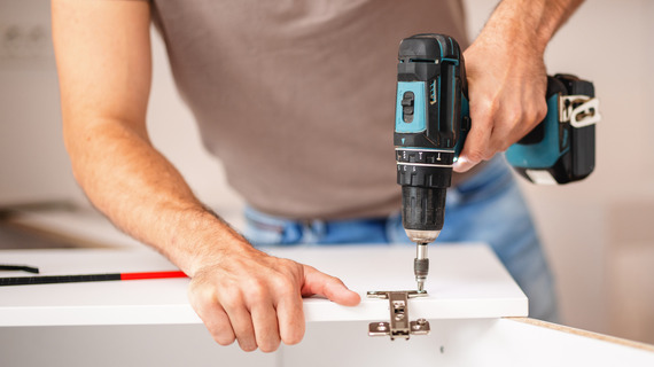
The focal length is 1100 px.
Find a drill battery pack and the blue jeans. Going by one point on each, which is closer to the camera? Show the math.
Drill battery pack: at (560, 135), depth ≈ 111.3 cm
Blue jeans: at (464, 223), depth ≈ 142.4 cm
Compare the depths: 111.3 < 142.4
Closer to the camera: drill battery pack
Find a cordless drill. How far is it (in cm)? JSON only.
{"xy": [450, 127], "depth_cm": 97.8}
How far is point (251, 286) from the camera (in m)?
0.94
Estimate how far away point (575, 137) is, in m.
1.12
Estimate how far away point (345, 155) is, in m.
1.37
